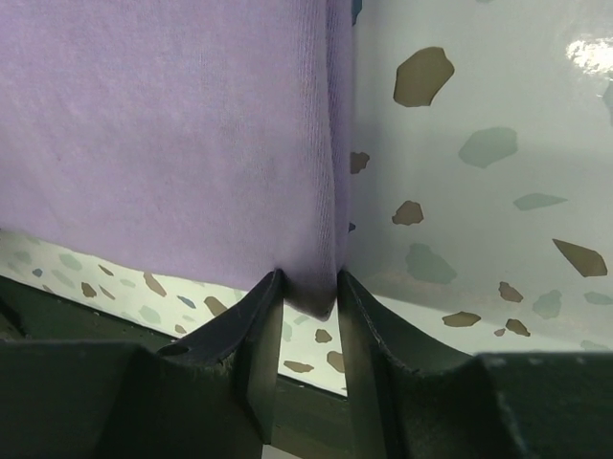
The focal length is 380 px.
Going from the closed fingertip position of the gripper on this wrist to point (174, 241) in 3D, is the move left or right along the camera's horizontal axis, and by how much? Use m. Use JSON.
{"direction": "left", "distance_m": 0.059}

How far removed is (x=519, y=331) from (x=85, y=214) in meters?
0.191

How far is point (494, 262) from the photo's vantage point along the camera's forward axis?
0.392 ft

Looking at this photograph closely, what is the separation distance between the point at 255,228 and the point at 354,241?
37mm

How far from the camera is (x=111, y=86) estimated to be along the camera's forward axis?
12.3cm

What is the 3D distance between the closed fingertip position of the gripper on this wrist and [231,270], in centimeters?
3.6

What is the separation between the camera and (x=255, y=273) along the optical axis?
0.156 m

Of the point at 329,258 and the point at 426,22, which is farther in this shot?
the point at 329,258

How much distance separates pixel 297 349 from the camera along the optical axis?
20.0cm

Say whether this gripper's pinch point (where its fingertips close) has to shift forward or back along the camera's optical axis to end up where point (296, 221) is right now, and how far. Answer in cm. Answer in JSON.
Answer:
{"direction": "back", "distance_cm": 2.3}

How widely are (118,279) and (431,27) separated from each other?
0.214 m

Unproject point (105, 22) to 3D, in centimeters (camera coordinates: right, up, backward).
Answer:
(-6.1, 6.3, -10.9)

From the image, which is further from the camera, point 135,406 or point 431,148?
point 431,148

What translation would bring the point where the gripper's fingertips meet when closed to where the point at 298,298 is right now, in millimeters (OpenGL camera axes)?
(-5, -7, -1)

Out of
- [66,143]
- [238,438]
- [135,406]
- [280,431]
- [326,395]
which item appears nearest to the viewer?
[135,406]

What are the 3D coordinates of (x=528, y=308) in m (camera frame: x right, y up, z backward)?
(0.072, -0.025, -0.126)

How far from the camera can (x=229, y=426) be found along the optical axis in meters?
0.063

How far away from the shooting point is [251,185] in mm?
126

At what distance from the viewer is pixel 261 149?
0.378 feet

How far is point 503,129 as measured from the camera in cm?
9.3

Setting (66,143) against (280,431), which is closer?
(66,143)

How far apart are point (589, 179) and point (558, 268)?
3.1 cm

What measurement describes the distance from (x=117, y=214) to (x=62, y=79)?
5.8cm

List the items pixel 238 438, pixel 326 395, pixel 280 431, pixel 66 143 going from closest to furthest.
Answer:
pixel 238 438 → pixel 66 143 → pixel 326 395 → pixel 280 431

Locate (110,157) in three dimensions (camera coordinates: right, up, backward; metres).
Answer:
(-0.078, 0.030, -0.144)

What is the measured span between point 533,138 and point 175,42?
0.099m

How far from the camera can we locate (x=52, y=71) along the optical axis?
0.128m
